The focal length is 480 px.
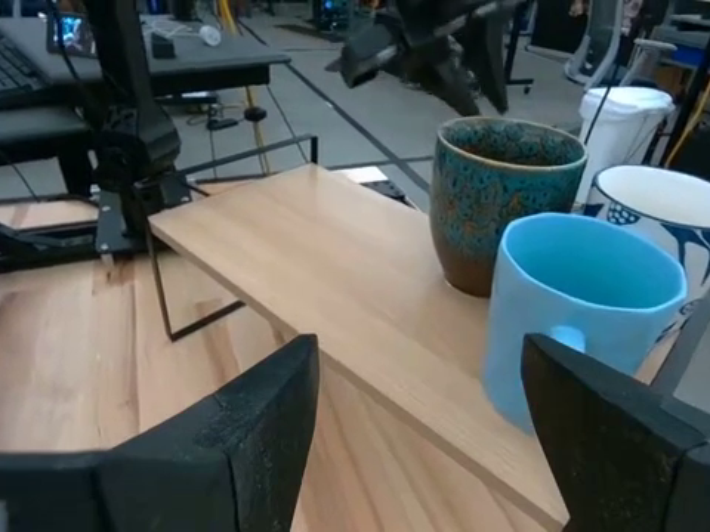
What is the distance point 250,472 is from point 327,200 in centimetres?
42.4

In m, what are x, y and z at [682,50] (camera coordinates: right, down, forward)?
(2.285, -1.502, 3.200)

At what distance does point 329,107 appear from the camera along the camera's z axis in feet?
12.814

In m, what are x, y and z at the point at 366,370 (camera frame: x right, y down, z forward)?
(0.007, 0.064, 0.295)

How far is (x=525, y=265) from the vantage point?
0.866 feet

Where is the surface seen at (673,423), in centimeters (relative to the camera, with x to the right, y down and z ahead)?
(4.4, 2.2, 6.3)

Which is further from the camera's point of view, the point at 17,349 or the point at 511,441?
the point at 17,349

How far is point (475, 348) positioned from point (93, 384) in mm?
364

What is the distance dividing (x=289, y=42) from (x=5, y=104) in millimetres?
5082

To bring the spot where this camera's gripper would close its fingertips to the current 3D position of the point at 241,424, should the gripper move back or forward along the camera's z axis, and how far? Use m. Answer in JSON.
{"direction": "back", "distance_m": 0.043}

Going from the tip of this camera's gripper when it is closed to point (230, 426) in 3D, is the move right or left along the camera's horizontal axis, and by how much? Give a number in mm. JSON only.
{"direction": "left", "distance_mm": 33}

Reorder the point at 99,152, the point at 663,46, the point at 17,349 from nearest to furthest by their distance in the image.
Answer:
the point at 17,349 → the point at 99,152 → the point at 663,46

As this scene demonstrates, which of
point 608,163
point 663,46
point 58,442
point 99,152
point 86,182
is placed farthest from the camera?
point 663,46

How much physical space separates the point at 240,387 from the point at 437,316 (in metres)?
0.272

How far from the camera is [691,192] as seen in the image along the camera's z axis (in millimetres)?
271

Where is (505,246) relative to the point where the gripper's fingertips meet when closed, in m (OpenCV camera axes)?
(0.057, -0.029, 0.121)

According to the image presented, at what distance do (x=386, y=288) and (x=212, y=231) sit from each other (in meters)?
0.165

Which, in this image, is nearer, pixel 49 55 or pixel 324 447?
pixel 324 447

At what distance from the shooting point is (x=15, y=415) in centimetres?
43.1

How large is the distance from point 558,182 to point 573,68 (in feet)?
11.010

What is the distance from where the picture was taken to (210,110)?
129.02 inches

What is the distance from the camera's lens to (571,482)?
0.083m

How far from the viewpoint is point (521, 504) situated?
0.233 m

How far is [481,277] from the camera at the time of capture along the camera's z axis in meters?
0.336

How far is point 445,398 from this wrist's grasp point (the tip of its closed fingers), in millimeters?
185

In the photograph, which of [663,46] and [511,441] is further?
[663,46]

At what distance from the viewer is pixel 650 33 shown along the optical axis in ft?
10.288
